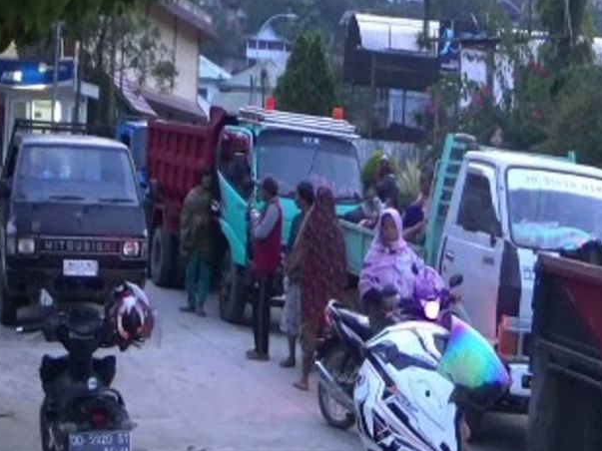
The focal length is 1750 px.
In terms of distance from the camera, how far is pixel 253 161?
20.2 metres

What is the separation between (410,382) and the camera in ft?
22.3

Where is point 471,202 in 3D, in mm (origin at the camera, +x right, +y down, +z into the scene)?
(1372, -189, 14093)

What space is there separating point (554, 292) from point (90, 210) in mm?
9529

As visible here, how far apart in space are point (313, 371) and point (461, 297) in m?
2.34

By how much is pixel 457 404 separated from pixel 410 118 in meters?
40.9

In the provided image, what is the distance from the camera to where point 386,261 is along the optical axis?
547 inches

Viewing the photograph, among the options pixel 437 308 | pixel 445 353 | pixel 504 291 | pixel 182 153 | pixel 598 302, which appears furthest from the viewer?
pixel 182 153

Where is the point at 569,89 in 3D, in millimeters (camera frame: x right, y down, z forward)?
(3560, -1807, 23235)

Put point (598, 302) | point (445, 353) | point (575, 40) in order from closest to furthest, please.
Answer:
point (445, 353) → point (598, 302) → point (575, 40)

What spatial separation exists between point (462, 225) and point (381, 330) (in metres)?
6.04

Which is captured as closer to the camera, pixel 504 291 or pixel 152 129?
pixel 504 291

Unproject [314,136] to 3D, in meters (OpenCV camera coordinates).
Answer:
(0.16, -1.04, 20.51)

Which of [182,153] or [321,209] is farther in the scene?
[182,153]

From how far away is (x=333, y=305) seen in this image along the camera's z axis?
34.6 ft

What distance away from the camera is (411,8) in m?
62.2

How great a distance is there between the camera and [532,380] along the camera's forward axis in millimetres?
9755

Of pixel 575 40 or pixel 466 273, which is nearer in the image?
pixel 466 273

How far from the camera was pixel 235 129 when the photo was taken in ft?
68.8

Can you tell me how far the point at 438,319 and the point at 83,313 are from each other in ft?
6.45

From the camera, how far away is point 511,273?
511 inches

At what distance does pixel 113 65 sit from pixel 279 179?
22.6m

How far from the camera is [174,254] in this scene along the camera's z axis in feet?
76.1
